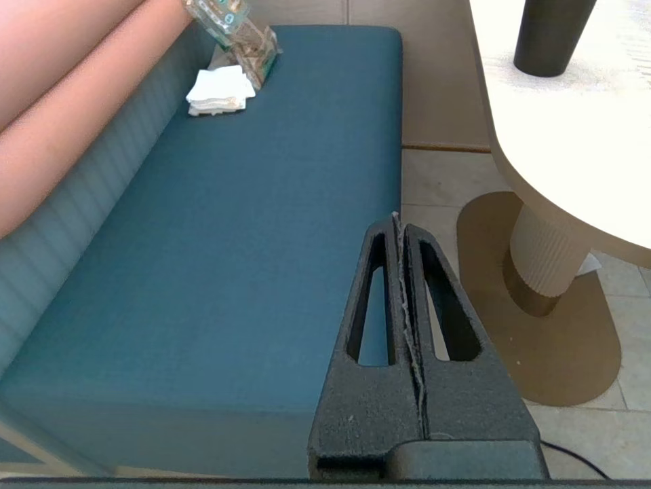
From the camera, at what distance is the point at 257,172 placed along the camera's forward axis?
2.794 ft

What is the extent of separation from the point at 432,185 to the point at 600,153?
110.4 centimetres

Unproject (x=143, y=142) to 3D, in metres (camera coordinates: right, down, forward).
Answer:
(-0.357, -0.200, 0.898)

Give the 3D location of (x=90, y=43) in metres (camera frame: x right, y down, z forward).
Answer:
(-0.363, -0.312, 0.711)

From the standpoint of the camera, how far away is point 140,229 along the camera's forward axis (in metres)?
0.762

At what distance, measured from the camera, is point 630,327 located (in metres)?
1.050

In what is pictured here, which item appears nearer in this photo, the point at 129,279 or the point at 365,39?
the point at 129,279

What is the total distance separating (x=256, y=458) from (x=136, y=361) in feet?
0.755

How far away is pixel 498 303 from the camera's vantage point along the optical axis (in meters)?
1.118

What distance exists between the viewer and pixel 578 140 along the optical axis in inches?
15.86

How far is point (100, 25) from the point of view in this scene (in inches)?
28.42

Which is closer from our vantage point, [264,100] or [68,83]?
[68,83]

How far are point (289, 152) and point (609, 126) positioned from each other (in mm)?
590

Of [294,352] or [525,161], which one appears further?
[294,352]

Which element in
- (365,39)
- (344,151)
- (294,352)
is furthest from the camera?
(365,39)

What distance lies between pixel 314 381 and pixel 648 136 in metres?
0.454

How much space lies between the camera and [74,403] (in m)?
0.577

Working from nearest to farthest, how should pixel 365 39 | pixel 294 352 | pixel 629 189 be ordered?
pixel 629 189 → pixel 294 352 → pixel 365 39

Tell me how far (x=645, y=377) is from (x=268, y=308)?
0.908m

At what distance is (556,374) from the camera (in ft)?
3.198

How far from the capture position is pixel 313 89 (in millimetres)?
1061

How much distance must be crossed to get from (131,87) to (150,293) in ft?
1.250

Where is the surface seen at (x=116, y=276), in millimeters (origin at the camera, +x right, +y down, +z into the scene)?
(-315, 49, 692)
